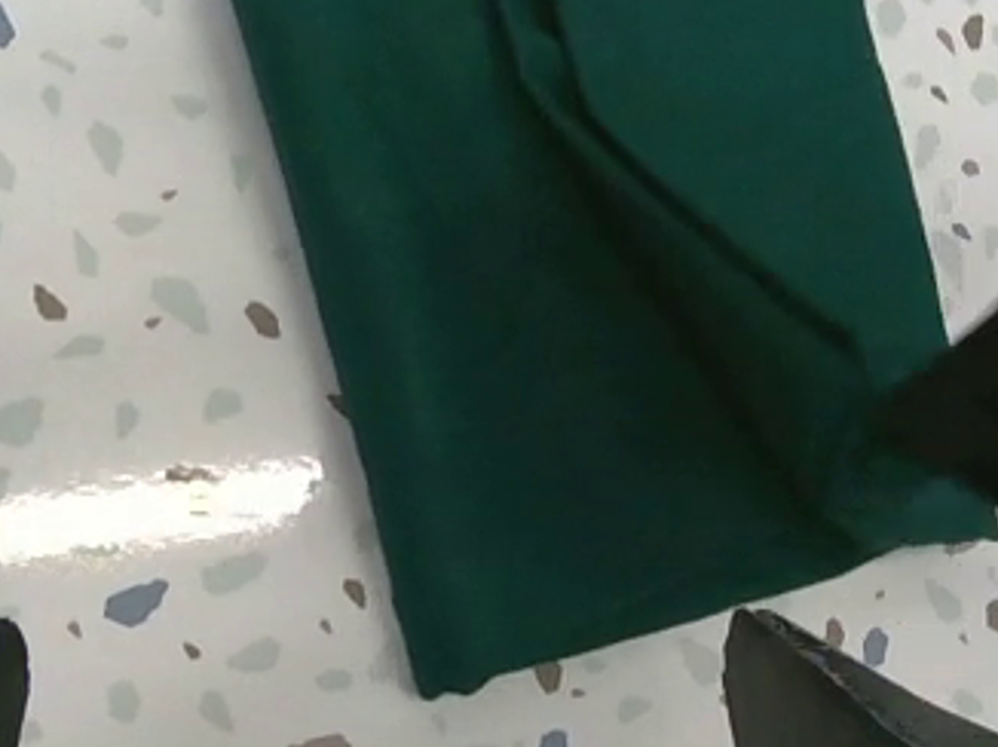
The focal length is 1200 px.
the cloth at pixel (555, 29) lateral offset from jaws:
Right 49 millimeters.
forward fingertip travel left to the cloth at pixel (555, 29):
289 millimeters.
